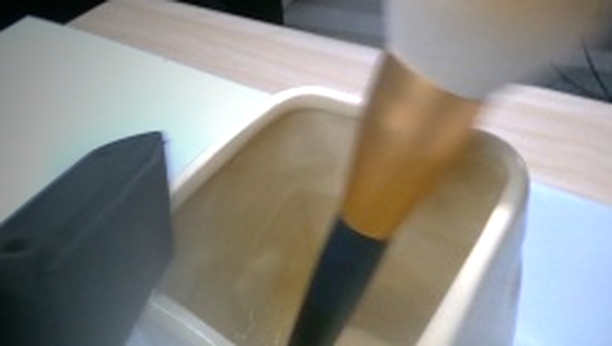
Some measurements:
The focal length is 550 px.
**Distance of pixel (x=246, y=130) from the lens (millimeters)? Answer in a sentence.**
Seen from the camera, pixel (x=246, y=130) lies at a depth of 158 millimetres.

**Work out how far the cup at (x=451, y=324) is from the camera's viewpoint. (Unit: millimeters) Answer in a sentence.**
Measured from the camera, the cup at (x=451, y=324) is 103 millimetres away.

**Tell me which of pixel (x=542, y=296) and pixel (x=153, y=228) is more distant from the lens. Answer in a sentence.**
Of pixel (x=542, y=296) and pixel (x=153, y=228), the one farther from the camera is pixel (x=542, y=296).

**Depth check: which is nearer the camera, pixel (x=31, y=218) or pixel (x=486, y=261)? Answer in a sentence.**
Between pixel (x=31, y=218) and pixel (x=486, y=261), the lens is nearest to pixel (x=31, y=218).

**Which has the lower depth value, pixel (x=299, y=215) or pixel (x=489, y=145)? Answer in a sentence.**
Looking at pixel (x=299, y=215) and pixel (x=489, y=145), the camera sits closer to pixel (x=489, y=145).

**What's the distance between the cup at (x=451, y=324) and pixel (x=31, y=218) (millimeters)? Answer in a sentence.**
From the cup at (x=451, y=324) to pixel (x=31, y=218) it is 72 millimetres.

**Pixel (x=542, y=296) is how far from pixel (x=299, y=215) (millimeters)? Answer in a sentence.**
Pixel (x=542, y=296) lies at a distance from pixel (x=299, y=215) of about 110 millimetres.

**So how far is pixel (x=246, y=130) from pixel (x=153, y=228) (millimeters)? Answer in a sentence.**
Between pixel (x=246, y=130) and pixel (x=153, y=228), the distance is 71 millimetres.

